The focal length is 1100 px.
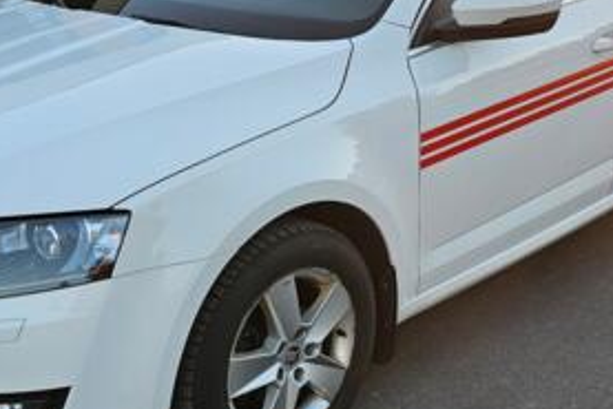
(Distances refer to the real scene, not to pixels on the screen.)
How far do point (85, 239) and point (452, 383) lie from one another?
1627 millimetres

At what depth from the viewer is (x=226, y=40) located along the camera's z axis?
128 inches

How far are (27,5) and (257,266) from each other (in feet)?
5.68

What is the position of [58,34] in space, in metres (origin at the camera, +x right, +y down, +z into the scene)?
(-0.79, -0.54, 3.50)

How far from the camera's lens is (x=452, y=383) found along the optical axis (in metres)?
3.69

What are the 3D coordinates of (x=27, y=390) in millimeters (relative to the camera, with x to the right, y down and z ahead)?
(-651, 434, 2528)

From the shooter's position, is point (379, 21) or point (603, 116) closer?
point (379, 21)

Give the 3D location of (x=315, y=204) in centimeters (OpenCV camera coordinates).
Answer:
(2, 0, 298)

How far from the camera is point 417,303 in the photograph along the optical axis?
346 cm

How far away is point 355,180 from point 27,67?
3.27ft

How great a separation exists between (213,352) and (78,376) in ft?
1.21

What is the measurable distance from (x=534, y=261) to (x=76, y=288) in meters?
2.70

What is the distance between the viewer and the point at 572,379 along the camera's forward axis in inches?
147

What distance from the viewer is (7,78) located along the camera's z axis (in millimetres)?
3086

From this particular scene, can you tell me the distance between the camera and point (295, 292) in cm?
300

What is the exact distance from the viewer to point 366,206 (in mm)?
3091

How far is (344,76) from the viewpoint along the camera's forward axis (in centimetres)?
308

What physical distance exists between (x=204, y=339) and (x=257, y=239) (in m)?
0.29

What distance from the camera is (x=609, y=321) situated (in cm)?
419

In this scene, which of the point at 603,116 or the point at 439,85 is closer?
the point at 439,85
